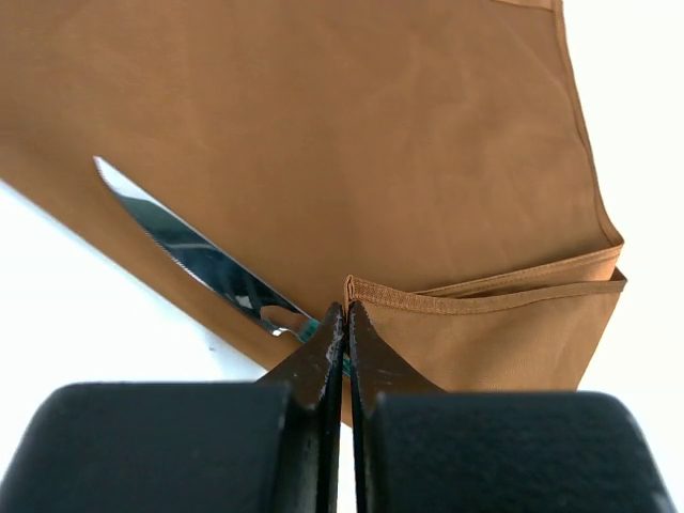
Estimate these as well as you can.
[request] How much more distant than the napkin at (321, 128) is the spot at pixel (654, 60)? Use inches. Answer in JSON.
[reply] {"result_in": 5.4}
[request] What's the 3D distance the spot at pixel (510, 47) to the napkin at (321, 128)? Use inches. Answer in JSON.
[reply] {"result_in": 6.6}
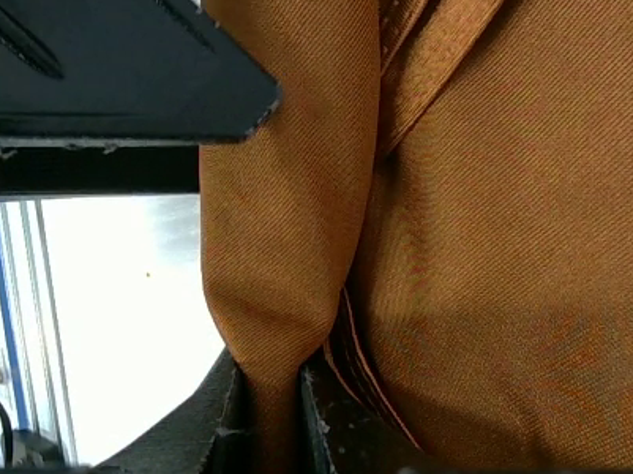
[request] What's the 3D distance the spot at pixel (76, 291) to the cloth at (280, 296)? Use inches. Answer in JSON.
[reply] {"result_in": 6.5}
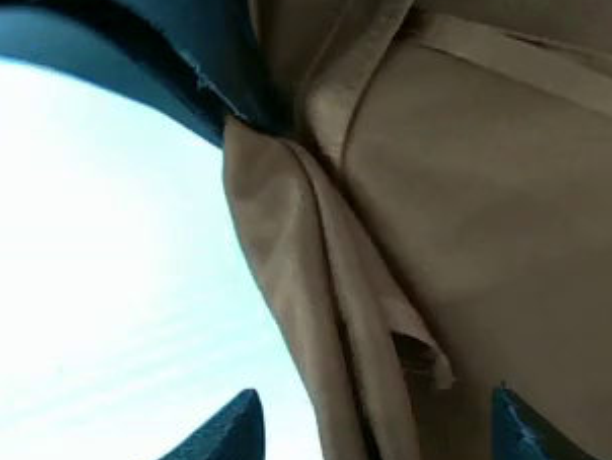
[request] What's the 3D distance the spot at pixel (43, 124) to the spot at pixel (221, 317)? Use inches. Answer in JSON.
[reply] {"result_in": 3.4}
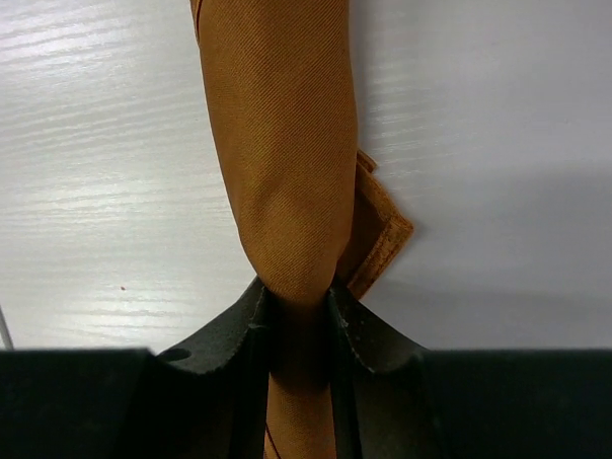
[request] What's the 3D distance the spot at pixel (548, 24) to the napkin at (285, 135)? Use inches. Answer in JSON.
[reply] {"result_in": 3.1}
